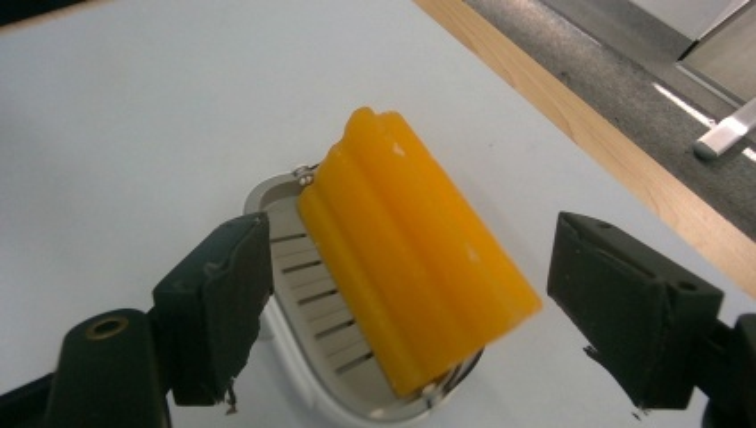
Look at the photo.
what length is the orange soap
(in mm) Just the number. 104
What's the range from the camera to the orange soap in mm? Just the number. 147
